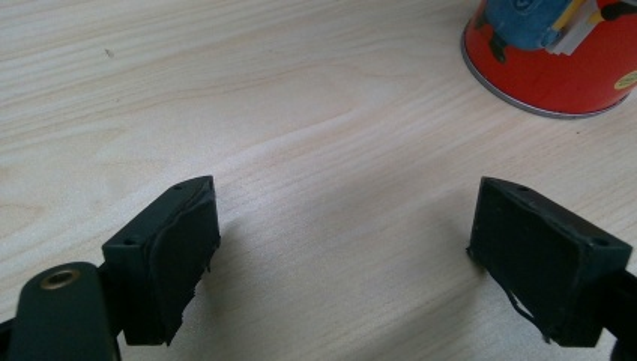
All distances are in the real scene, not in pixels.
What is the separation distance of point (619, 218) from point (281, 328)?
0.12 metres

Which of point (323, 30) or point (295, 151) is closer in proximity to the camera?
point (295, 151)

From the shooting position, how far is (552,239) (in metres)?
0.06

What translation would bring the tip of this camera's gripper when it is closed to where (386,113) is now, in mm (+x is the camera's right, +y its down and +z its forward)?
(17, -34, 14)

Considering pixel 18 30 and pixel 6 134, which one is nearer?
pixel 6 134

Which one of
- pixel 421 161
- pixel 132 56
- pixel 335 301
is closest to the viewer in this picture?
pixel 335 301

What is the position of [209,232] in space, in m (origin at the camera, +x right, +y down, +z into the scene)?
(-0.028, 0.013, 0.084)

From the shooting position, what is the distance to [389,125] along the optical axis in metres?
0.12

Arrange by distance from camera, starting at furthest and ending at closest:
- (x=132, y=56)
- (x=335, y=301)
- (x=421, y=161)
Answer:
(x=132, y=56) → (x=421, y=161) → (x=335, y=301)

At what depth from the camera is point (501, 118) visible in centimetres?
12.7

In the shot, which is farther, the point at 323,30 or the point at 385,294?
the point at 323,30

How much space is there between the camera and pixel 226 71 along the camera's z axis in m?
0.14

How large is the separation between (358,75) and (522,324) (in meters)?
0.10

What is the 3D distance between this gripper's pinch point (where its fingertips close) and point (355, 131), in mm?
28

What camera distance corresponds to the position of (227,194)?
111mm

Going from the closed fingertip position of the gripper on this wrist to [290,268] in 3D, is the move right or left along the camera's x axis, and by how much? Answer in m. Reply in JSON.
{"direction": "left", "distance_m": 0.018}

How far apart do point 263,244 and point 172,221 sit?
40 millimetres

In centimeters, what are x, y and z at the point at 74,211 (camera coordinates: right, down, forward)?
(-8.1, 1.0, 10.8)

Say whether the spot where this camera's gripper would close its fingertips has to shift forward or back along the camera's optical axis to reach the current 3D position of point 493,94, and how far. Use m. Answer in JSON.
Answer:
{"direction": "forward", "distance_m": 0.019}

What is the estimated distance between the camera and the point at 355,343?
0.09 metres

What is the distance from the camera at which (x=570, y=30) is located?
101 millimetres

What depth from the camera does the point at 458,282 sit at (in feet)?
0.32

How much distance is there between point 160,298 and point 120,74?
115 mm

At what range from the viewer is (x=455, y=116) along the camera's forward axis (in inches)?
5.02

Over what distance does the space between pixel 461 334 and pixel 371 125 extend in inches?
2.97

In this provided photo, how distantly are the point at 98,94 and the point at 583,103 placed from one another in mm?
188

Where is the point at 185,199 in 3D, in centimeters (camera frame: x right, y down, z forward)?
(-3.1, 0.4, 7.6)
